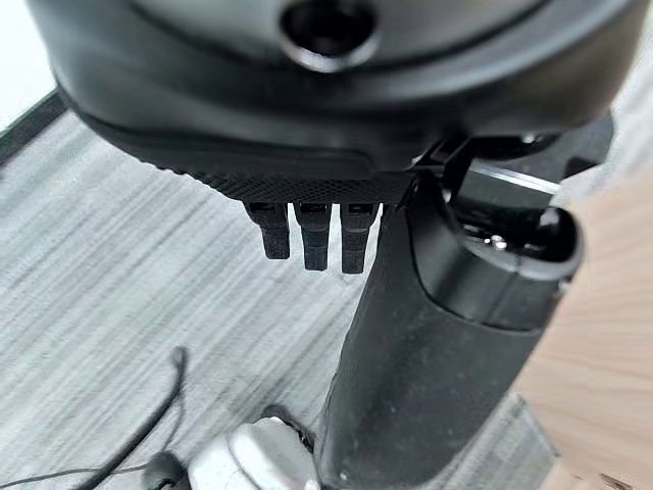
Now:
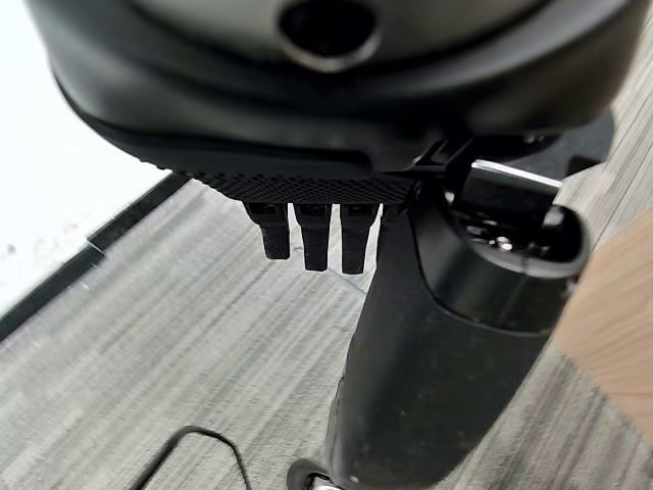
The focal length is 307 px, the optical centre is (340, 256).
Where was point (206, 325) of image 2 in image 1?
[130, 266]
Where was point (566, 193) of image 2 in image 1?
hidden
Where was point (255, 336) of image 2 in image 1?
[184, 281]
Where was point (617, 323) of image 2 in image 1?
hidden
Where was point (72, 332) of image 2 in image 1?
out of view
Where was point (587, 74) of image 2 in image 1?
on the gripper
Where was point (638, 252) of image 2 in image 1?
hidden
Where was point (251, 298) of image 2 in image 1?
[180, 241]
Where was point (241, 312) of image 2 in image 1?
[169, 256]
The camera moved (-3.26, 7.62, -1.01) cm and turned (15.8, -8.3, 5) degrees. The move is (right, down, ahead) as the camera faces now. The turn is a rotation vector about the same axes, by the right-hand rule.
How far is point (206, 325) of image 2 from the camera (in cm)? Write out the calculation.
Match in image 1: (130, 266)
Lens distortion: small
With the camera's turn undone = (130, 266) rotated by (-15.8, 8.3, -5) degrees = (186, 366)
Shift in y = 366 − 325 = 41 px
Pixels from centre = 366 − 256 = 110 px
Depth = (focal length × move down − pixels from centre × move ahead) ÷ shift = (307 × 7.62 − 110 × (-1.01)) ÷ 41 = (2339.34 − (-111.1)) ÷ 41 = 2450.44 ÷ 41 = 59.8 cm
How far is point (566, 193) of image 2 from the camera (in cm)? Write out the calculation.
Match in image 1: hidden, so can't triangulate
Estimated depth ≈ 66.2 cm
